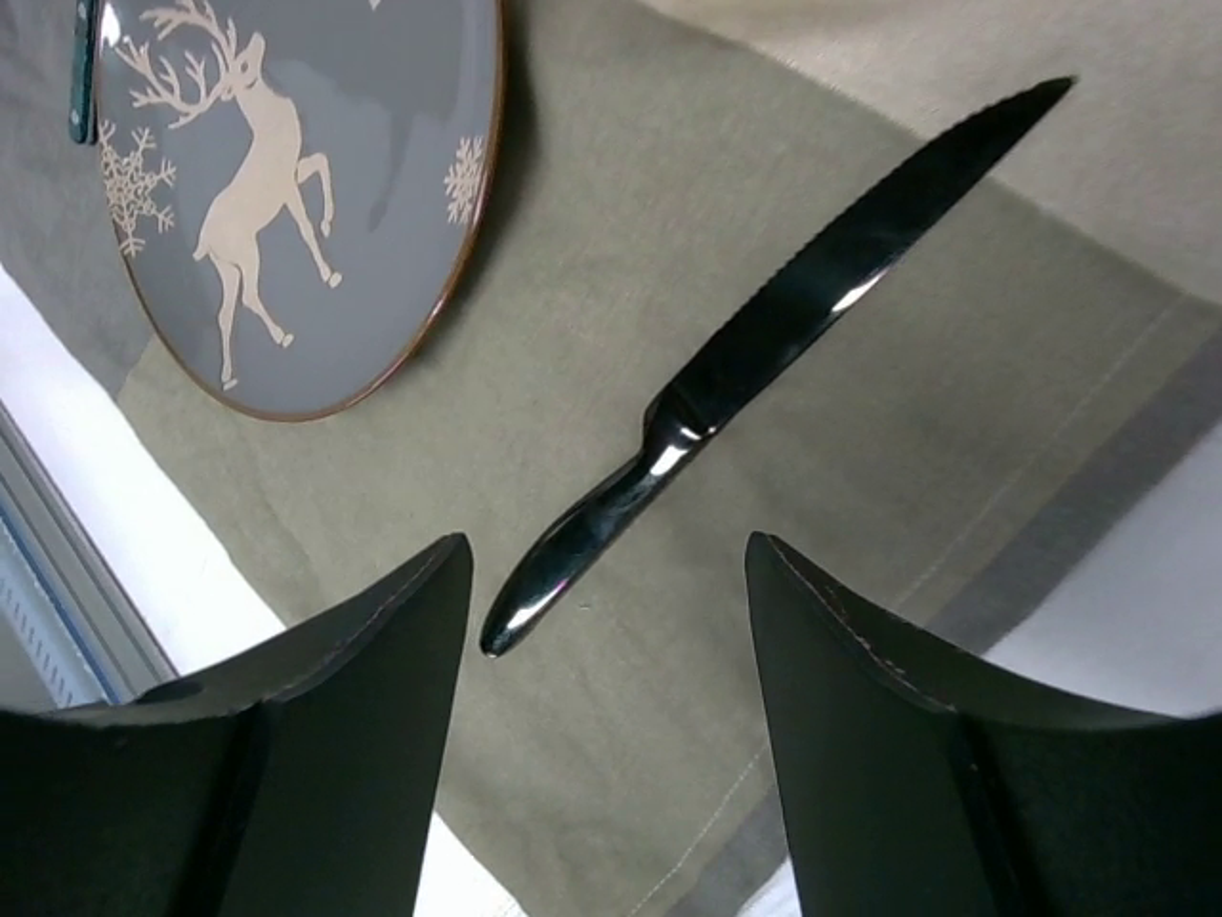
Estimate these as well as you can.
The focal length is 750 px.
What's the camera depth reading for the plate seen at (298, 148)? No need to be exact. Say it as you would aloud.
Eleven inches
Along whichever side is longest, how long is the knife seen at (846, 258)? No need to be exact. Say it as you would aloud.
Eight inches
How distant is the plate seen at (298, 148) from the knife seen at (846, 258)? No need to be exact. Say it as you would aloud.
Eight inches
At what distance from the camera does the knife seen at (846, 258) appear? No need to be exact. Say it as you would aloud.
Seven inches
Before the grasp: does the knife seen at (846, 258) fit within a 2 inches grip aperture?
Yes
